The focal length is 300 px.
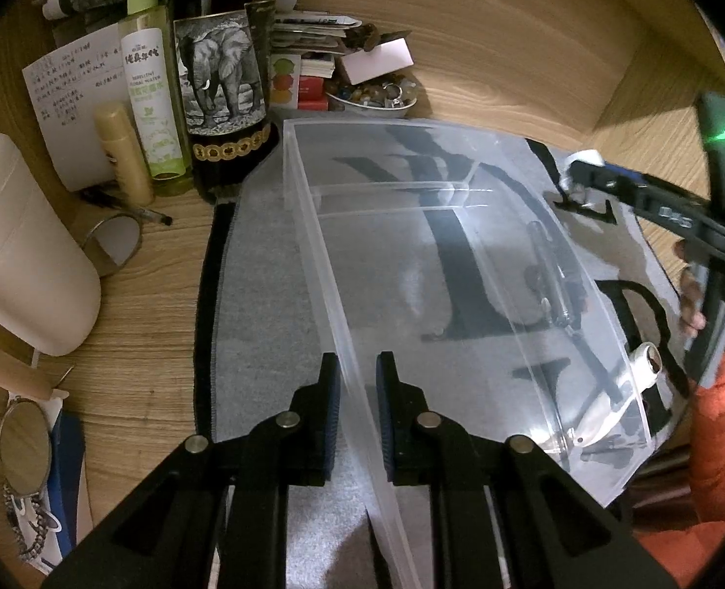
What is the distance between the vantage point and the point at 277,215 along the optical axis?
214mm

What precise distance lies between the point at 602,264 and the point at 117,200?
0.528 metres

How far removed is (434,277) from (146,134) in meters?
0.253

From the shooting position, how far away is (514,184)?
0.202 meters

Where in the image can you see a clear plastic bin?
(320, 244)

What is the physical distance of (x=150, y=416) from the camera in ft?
0.464

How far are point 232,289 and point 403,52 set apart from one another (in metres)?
0.278

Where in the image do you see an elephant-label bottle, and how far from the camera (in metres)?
(222, 97), 0.142 metres

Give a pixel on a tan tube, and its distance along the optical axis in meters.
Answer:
(124, 156), 0.165 meters

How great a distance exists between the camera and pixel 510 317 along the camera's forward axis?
21.1cm

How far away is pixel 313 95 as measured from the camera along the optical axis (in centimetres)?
23.2

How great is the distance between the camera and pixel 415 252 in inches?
8.74

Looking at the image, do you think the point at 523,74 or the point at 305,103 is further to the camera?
the point at 523,74

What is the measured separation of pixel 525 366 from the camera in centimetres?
19.3

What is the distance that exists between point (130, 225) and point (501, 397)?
32.4 cm

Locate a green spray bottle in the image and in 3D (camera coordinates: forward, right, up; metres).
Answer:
(151,92), at (0.138, -0.151, 0.143)

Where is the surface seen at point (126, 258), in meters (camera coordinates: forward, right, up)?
(0.187, -0.190, 0.027)

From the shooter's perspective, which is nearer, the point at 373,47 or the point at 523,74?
the point at 373,47

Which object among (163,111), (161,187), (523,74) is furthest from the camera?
(523,74)

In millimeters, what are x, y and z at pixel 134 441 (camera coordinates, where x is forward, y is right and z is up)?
(130, -141, -92)

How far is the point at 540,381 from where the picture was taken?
18.9 centimetres
